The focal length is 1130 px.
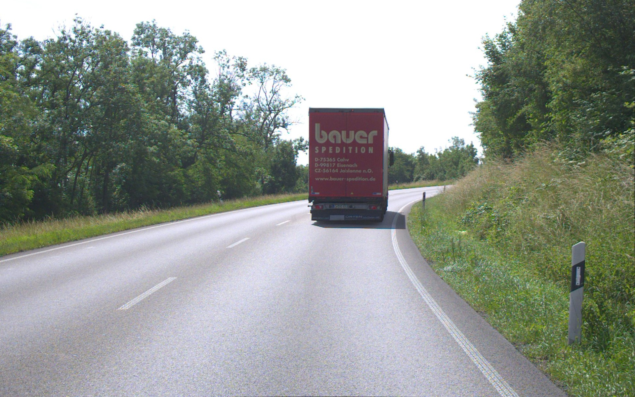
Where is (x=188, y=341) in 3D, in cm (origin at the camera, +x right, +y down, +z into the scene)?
(-120, 138, 1069)

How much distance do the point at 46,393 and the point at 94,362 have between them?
1.31 m

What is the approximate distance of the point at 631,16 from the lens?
88.9ft

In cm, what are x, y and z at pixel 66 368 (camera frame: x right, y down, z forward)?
(-200, 139, 912)

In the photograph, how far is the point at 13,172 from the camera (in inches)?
2880

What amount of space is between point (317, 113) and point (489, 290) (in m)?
22.1

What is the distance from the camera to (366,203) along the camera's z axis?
37.7 meters

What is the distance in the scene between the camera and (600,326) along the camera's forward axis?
10.4m

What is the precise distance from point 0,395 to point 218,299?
649 cm

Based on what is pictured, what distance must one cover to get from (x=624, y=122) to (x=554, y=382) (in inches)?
717

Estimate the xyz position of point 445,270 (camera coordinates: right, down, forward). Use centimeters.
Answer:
(222, 128, 1934)

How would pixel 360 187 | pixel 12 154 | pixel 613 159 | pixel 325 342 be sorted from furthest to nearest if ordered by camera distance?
1. pixel 12 154
2. pixel 360 187
3. pixel 613 159
4. pixel 325 342

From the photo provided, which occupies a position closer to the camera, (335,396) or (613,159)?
(335,396)

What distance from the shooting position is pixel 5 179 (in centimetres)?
7164

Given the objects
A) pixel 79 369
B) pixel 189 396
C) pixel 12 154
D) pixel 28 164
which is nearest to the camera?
pixel 189 396

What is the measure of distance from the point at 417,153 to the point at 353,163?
216 centimetres

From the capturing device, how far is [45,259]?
70.7 ft

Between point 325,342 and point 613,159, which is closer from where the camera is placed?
point 325,342

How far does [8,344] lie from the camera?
10.5m

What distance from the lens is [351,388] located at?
8.40m

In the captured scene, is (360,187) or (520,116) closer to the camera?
(360,187)

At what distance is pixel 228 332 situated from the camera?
11.4m

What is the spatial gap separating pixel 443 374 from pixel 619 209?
31.8 feet
